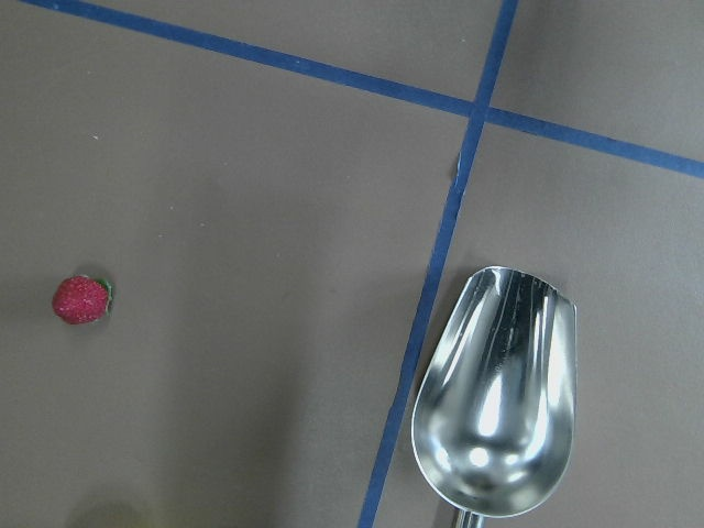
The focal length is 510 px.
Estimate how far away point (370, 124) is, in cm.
33.5
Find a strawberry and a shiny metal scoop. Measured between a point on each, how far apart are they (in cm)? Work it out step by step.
Strawberry: pixel (81, 299), depth ≈ 32.2 cm
Shiny metal scoop: pixel (492, 428), depth ≈ 32.2 cm
Gap in the image plane ≈ 27.2 cm
Depth gap = 32.2 − 32.2 = 0.0 cm
Straight-line distance = √(gap in the image plane² + depth gap²) = √(27.2² + 0.0²) = 27.2 cm
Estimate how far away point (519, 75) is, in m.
0.332
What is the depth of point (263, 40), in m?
0.333
